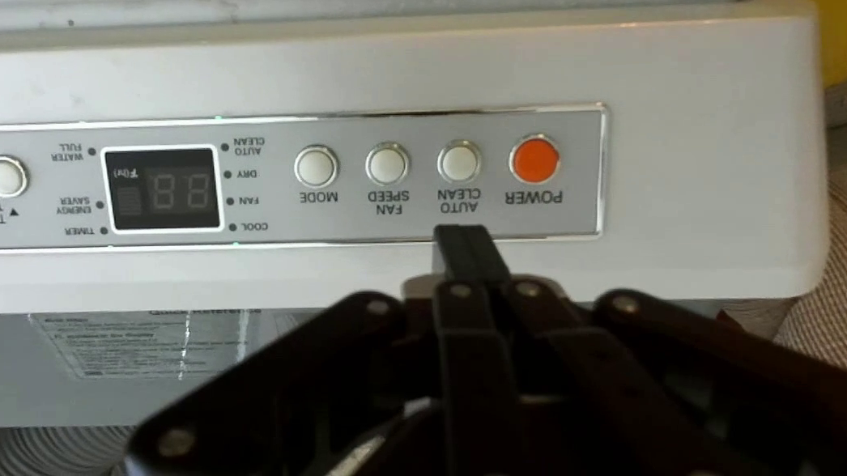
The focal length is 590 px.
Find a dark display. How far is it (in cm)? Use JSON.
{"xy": [161, 179], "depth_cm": 21.8}
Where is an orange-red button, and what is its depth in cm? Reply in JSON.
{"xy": [535, 155], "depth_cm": 21.1}
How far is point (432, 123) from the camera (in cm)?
21.0
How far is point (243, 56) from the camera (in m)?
0.207
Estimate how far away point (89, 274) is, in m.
0.229
